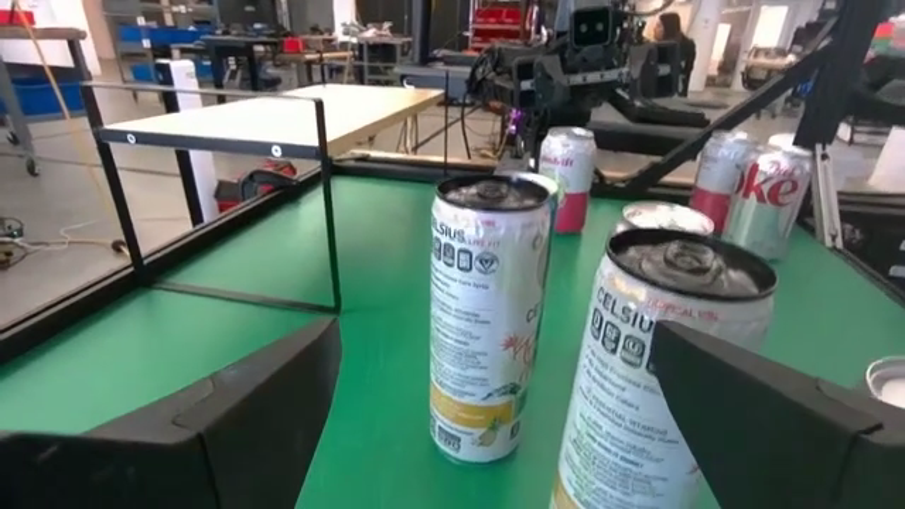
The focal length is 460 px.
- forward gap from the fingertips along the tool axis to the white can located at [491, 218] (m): 0.091
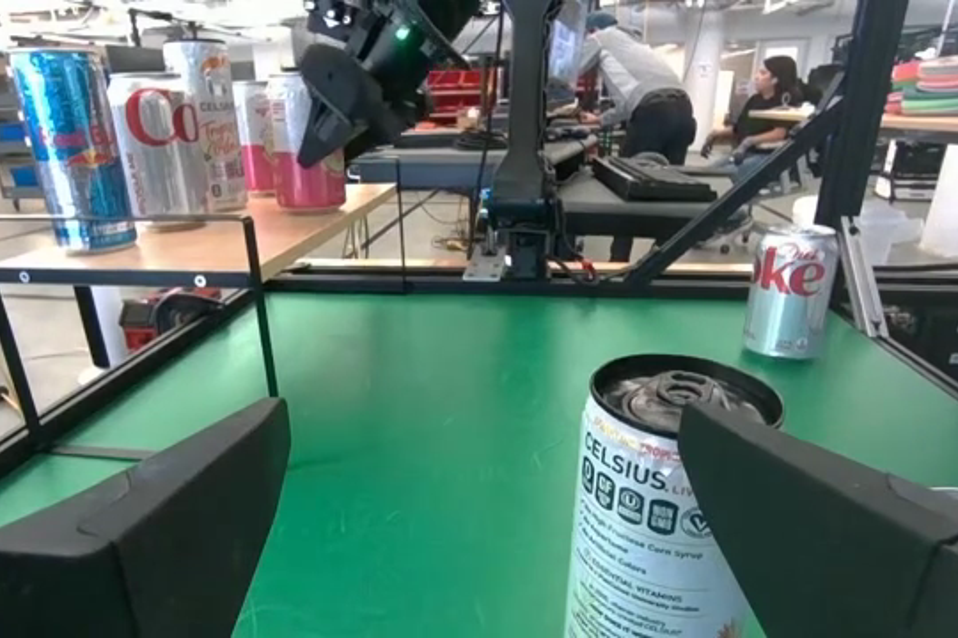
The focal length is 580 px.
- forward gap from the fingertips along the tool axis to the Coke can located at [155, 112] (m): 0.375
